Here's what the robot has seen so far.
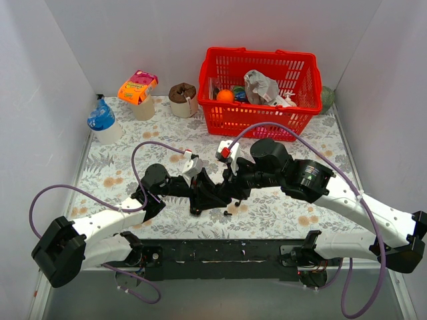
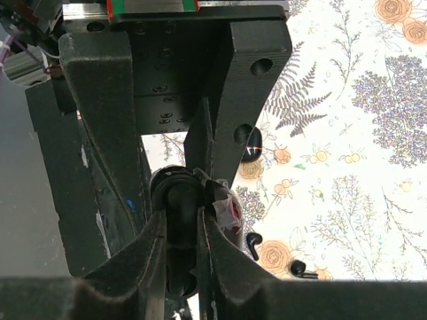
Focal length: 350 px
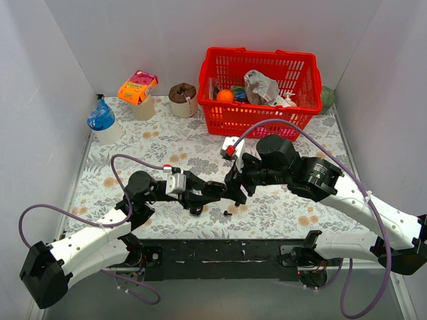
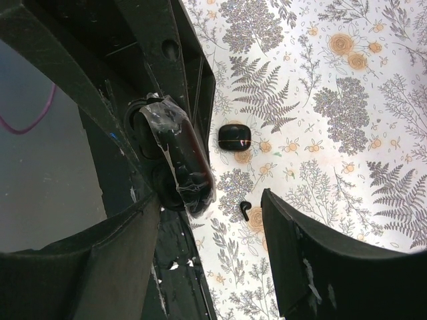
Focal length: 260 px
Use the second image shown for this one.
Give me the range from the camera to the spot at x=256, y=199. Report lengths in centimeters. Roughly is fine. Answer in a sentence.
The spot at x=256, y=199 sits 41 cm from the camera.
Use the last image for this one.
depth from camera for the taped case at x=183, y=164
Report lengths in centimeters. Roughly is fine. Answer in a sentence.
From the lens, the taped case at x=183, y=164 is about 12 cm away.
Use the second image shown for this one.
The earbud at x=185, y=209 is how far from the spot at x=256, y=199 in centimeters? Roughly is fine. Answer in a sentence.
Going straight from the spot at x=256, y=199 to the earbud at x=185, y=209 covers 27 cm.
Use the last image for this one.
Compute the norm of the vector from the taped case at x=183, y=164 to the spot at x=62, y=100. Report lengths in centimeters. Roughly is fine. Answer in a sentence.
The distance of the taped case at x=183, y=164 from the spot at x=62, y=100 is about 46 cm.
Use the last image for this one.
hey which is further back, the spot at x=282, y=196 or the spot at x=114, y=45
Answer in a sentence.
From the camera's viewpoint, the farther of the spot at x=282, y=196 and the spot at x=114, y=45 is the spot at x=282, y=196.
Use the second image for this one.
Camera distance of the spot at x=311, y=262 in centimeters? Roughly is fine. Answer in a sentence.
The distance between the camera and the spot at x=311, y=262 comes out to 39 cm.
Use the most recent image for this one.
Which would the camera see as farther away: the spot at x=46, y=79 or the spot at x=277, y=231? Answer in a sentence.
For the spot at x=46, y=79 versus the spot at x=277, y=231, the deeper object is the spot at x=46, y=79.
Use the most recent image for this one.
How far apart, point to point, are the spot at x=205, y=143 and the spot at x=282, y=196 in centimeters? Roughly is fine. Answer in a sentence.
The distance separating the spot at x=205, y=143 and the spot at x=282, y=196 is roughly 28 cm.
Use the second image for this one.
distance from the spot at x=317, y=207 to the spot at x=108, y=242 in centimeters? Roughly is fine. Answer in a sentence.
The Euclidean distance from the spot at x=317, y=207 to the spot at x=108, y=242 measures 25 cm.
